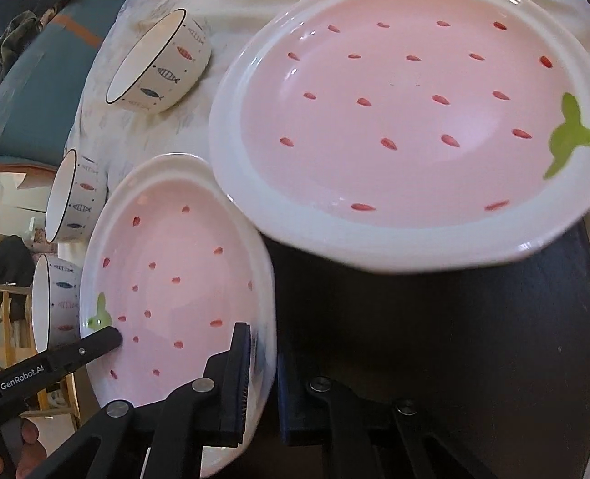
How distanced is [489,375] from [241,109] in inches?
6.52

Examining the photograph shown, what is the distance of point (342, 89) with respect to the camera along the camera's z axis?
134 millimetres

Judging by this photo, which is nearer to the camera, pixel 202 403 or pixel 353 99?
pixel 202 403

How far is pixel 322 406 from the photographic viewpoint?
6.9cm

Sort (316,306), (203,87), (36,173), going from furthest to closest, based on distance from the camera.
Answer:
(36,173) > (203,87) > (316,306)

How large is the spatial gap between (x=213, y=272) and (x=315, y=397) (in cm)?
9.3

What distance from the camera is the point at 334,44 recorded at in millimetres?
142

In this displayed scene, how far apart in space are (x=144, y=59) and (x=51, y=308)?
0.255 m

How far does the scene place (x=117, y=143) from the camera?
0.852 ft

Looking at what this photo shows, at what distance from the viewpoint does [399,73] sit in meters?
0.119

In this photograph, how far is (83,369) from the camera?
0.232 m

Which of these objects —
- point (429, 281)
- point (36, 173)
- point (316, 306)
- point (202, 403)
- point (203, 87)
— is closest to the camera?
point (202, 403)

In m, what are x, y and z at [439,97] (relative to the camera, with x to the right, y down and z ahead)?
(0.068, -0.066, 0.105)

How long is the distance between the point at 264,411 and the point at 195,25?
282 millimetres

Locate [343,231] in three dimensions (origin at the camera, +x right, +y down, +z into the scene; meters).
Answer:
(0.014, -0.002, 0.082)

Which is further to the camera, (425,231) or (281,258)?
(281,258)

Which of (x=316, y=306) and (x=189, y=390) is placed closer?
(x=189, y=390)

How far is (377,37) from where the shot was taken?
12.8 cm

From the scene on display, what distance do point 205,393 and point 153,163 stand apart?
0.147 m

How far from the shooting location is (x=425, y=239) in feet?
0.227

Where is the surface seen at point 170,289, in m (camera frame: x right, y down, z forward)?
(-0.077, 0.031, 0.161)

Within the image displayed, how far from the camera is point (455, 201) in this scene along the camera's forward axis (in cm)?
8.7

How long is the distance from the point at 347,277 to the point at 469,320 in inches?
2.14
